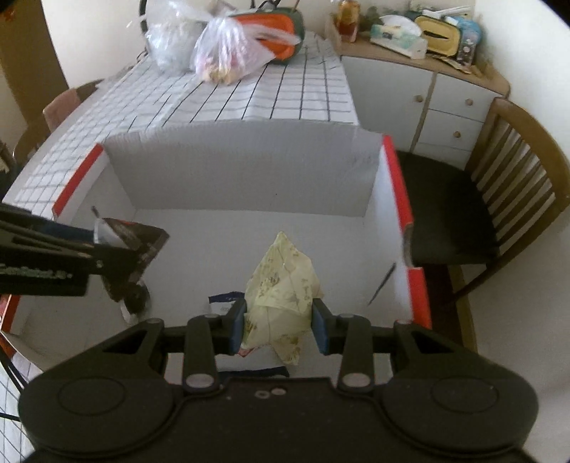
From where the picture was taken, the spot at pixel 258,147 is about 215 millimetres away.
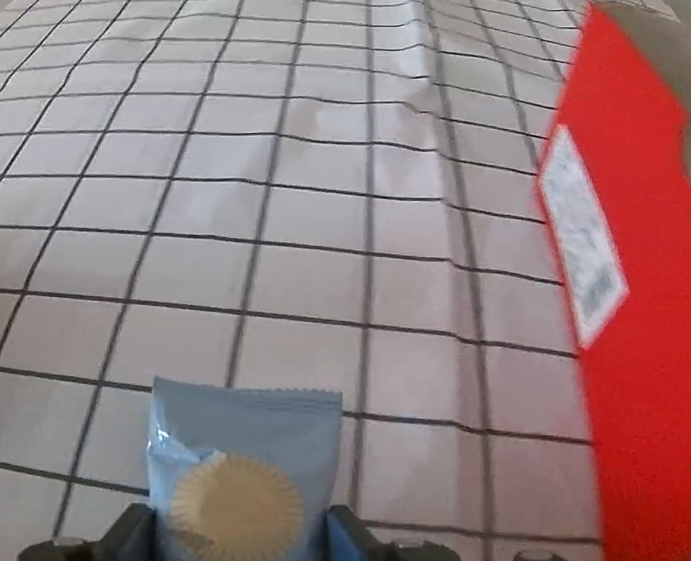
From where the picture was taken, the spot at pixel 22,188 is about 257 millimetres away.
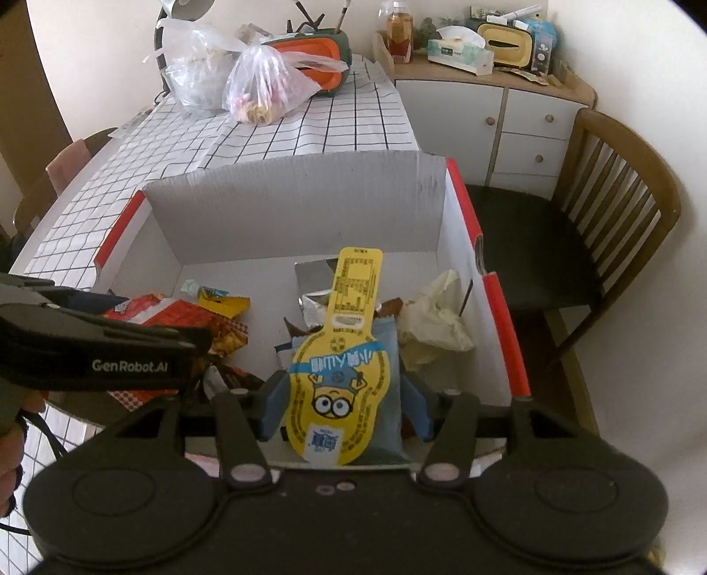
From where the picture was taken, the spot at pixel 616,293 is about 586 millimetres away.
